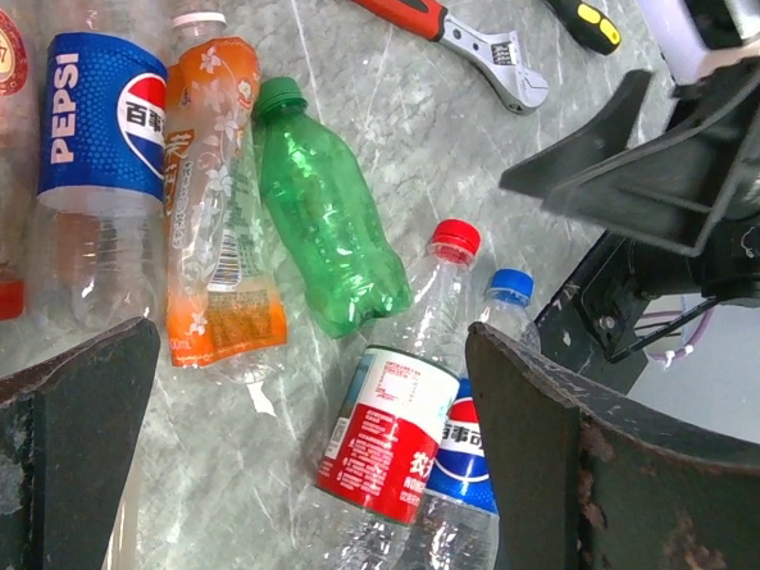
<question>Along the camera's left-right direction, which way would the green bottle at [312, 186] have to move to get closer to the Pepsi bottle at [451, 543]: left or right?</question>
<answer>Right.</answer>
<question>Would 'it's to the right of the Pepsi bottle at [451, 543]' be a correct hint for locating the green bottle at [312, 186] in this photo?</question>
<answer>No.</answer>
